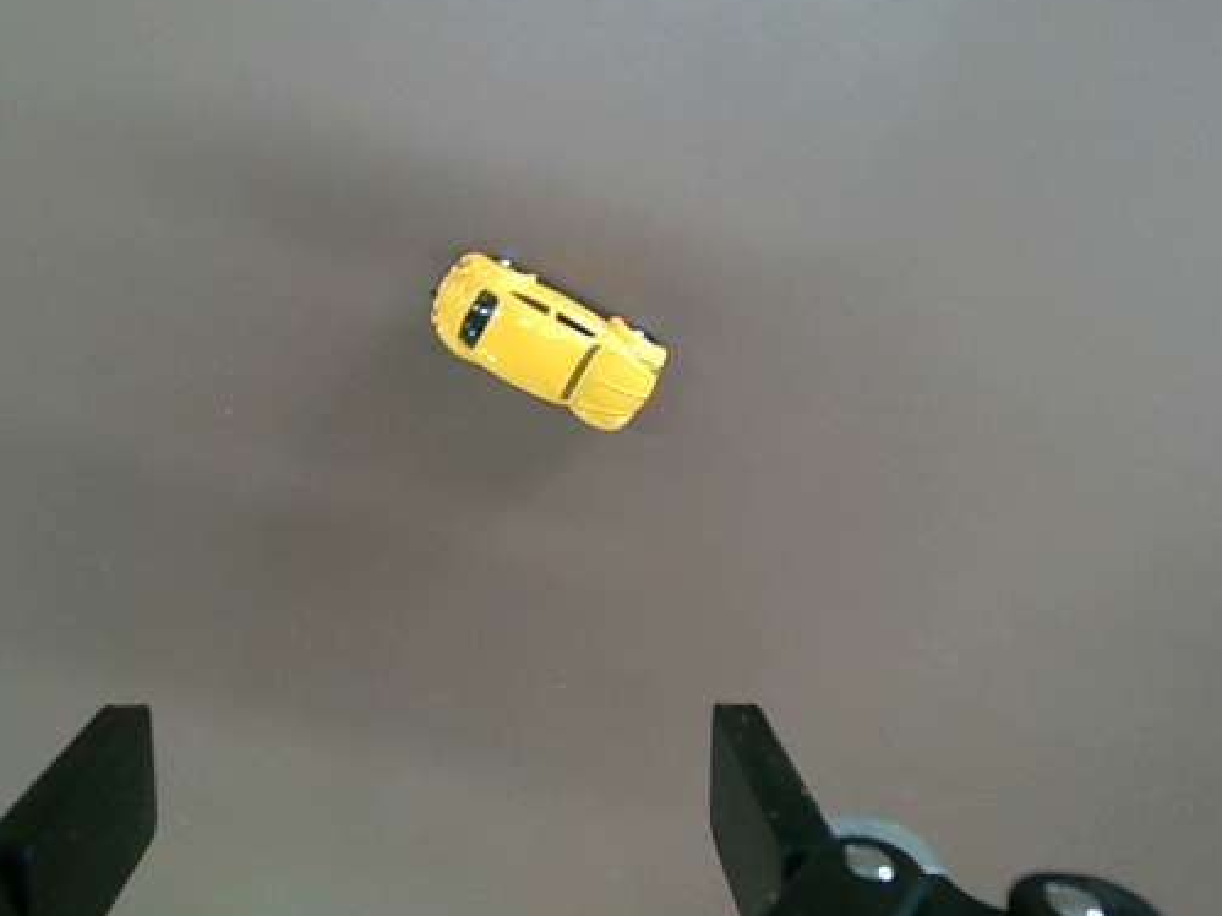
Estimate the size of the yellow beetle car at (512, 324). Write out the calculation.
Actual size ≈ 10.6 cm
Opposite edges: (436, 286), (651, 394)
Size in the image = √((651 − 436)² + (394 − 286)²) = 241 px
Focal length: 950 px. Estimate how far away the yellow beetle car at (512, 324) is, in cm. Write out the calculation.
Distance from the camera = focal length × actual size / size in the image = 950 × 10.6 / 241 = 41.8 cm
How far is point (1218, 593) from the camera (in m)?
0.461
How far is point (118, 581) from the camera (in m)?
0.494
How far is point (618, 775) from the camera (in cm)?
51.5
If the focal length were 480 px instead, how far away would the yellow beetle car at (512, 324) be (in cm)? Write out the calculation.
Distance from the camera = focal length × actual size / size in the image = 480 × 10.6 / 241 = 21.1 cm
